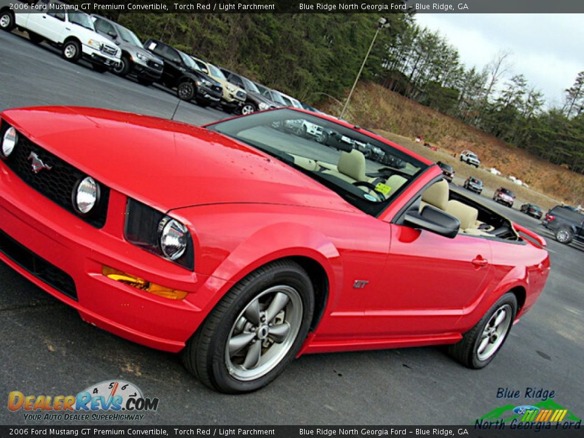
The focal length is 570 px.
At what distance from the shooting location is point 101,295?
2.41 m

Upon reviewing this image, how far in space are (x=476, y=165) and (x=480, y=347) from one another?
66.3 meters

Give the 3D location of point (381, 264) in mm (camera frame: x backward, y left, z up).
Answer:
(-3236, -514, -260)

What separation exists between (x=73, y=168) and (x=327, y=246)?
1274mm

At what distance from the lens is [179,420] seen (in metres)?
2.48

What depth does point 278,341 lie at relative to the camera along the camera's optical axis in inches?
117

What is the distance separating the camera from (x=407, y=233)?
346 cm

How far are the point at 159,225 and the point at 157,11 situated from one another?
39804 mm

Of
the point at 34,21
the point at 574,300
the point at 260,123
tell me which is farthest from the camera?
the point at 34,21

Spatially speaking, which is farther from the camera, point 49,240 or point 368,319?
point 368,319

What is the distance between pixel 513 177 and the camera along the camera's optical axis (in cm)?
7088

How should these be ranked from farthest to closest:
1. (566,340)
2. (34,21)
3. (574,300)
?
1. (34,21)
2. (574,300)
3. (566,340)

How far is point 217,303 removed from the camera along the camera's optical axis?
2531mm

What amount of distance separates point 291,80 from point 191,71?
33727 mm

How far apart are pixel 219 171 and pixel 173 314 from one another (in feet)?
2.68

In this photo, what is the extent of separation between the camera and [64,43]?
18156mm

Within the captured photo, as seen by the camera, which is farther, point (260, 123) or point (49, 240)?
point (260, 123)

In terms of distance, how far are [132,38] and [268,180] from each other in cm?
2051

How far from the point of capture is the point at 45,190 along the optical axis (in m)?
2.68

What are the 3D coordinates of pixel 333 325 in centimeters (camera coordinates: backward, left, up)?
(-320, -24, -61)

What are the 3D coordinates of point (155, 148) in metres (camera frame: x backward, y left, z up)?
(-2.95, 0.71, 0.37)

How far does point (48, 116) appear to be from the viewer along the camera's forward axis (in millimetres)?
3129

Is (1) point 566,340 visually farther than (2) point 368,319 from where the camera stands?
Yes
